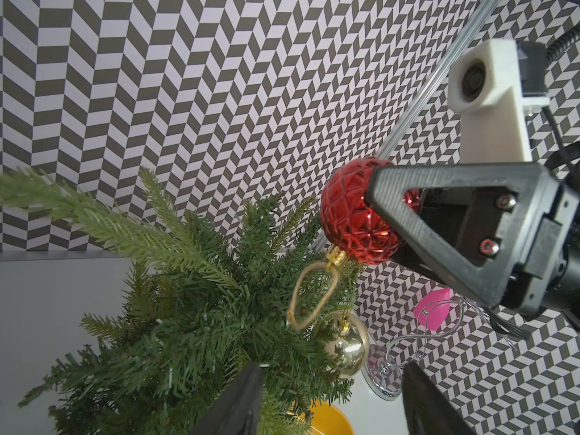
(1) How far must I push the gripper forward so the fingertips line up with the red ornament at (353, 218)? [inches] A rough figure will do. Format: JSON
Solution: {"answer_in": 2}
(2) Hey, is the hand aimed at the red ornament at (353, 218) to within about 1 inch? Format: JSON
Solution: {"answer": false}
